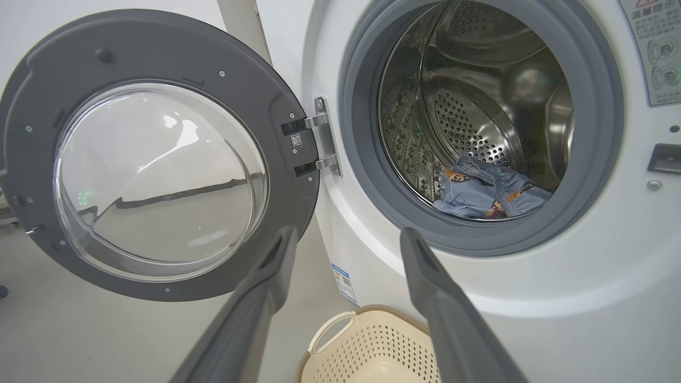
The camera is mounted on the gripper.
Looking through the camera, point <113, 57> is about 30.9 cm away.
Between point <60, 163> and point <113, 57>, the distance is 15.5 cm.
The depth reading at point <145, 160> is 34.3 cm.
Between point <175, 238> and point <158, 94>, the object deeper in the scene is point <175, 238>.
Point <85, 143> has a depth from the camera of 32.0 cm.
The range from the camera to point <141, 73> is 32.3 cm.
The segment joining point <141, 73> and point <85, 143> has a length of 11.5 cm.
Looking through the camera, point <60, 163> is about 32.1 cm away.
